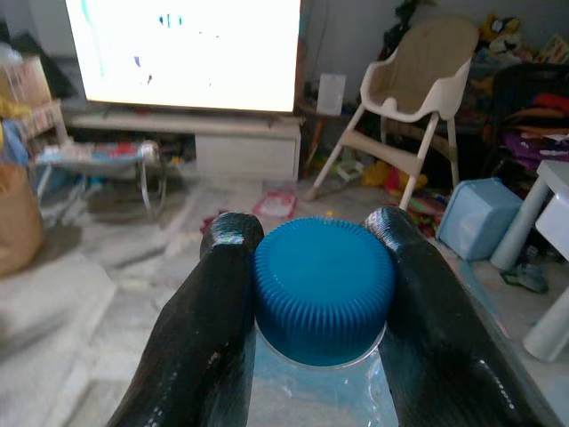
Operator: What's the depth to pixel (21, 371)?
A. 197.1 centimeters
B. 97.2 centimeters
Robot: B. 97.2 centimeters
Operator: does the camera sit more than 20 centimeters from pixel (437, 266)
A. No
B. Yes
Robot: A. No
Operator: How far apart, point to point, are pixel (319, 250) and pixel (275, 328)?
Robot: 1.8 centimeters
